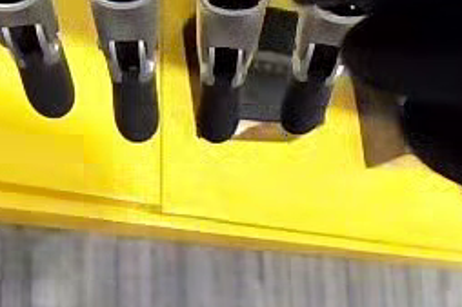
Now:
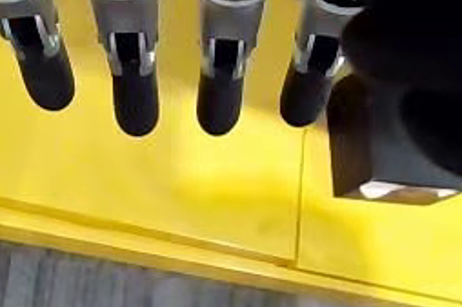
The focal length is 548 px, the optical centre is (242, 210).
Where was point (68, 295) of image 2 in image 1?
out of view
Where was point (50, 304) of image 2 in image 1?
out of view
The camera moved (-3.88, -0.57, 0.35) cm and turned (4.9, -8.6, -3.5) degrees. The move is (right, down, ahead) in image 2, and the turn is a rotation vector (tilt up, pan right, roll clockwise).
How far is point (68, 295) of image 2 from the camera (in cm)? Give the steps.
Match in image 1: out of view, so can't triangulate
Estimated depth ≈ 57.0 cm
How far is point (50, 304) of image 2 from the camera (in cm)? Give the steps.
Match in image 1: out of view, so can't triangulate
Estimated depth ≈ 56.2 cm
